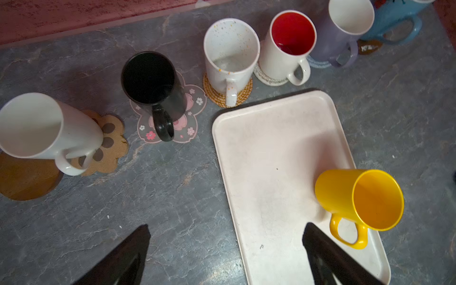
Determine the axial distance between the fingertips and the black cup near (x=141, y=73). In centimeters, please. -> 22.8 cm
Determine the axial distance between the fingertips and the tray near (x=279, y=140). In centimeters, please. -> 24.0 cm
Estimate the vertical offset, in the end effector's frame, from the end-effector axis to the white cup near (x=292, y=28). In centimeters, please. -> Up 13.1 cm
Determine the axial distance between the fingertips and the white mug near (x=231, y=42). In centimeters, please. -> 28.2 cm
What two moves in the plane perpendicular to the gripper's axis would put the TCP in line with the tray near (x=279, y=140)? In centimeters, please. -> Right 11.5 cm, down 6.3 cm
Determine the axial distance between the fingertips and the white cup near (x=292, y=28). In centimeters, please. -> 30.2 cm
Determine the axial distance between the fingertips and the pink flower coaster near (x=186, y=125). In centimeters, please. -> 24.8 cm
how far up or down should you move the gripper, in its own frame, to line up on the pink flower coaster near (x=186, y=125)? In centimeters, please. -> Down 3.3 cm
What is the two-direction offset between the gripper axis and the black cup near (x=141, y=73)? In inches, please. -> Left 5.4 in, up 2.4 in
